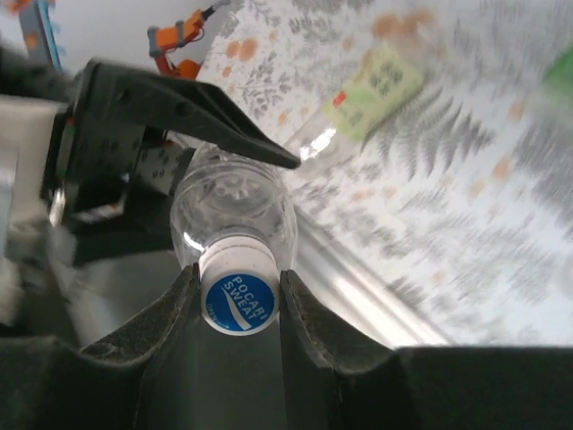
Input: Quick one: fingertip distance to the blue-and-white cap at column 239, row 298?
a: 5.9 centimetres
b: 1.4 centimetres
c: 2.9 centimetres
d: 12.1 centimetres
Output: b
